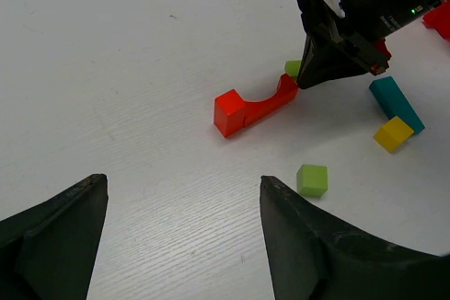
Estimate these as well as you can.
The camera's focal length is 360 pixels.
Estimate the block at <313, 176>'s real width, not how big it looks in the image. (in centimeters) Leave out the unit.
2.9
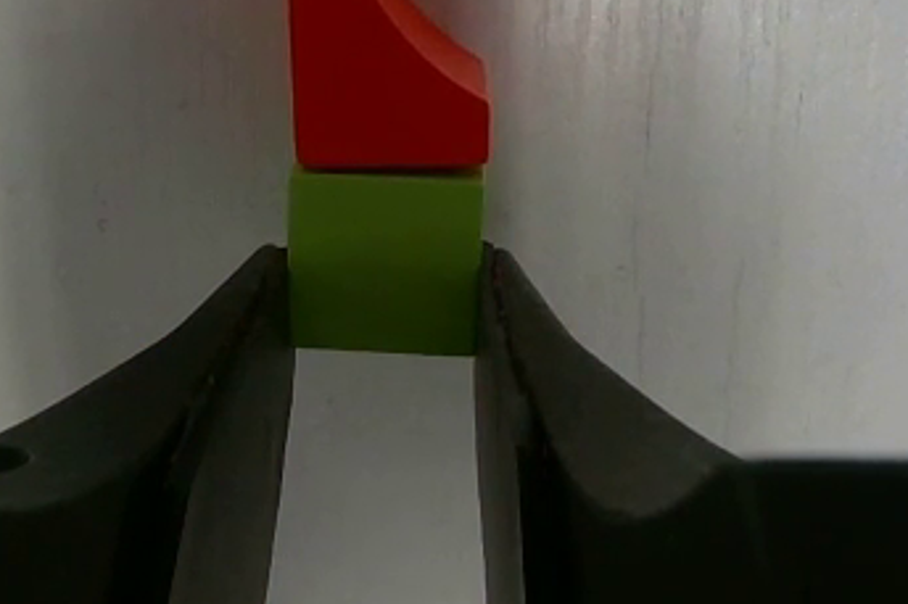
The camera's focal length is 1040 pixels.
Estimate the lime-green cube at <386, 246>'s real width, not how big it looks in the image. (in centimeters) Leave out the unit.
2.5
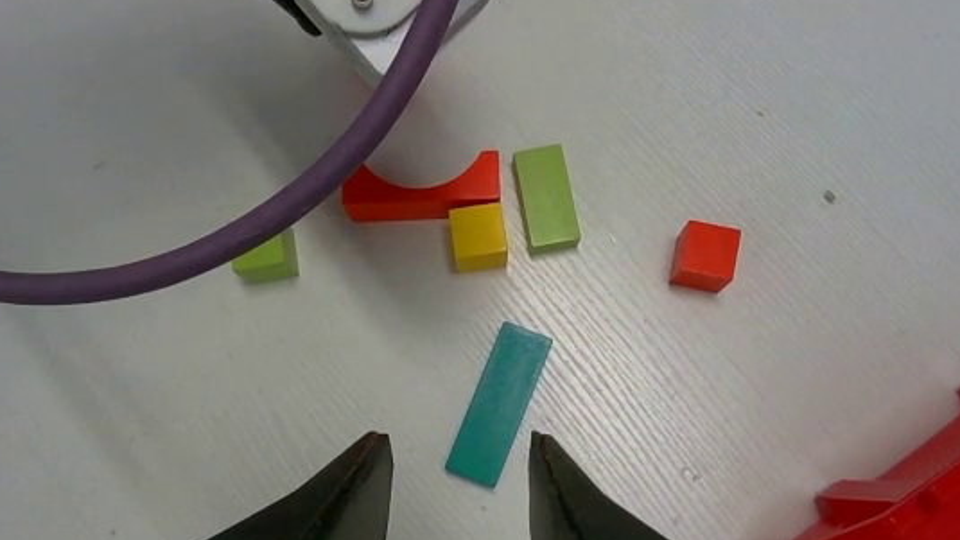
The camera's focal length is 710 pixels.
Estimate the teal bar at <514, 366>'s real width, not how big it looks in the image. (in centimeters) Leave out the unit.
2.5
